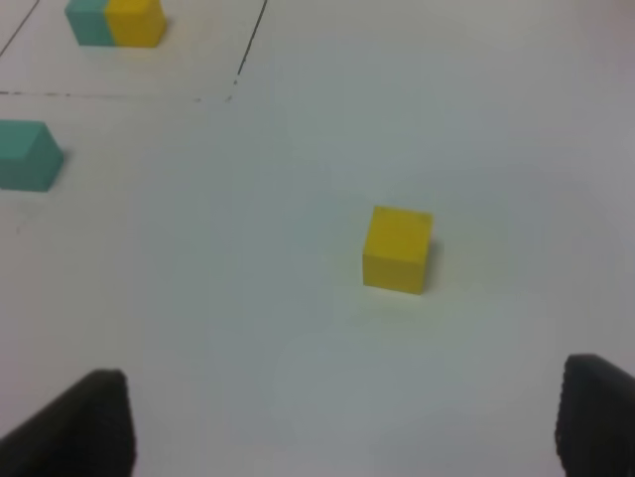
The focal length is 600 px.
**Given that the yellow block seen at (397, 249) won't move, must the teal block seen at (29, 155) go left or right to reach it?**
right

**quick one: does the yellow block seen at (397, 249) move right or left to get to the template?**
left

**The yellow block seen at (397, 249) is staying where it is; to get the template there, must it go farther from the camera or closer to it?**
closer

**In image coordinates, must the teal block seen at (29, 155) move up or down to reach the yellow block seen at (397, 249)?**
down

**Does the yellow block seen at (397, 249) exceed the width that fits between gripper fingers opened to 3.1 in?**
no

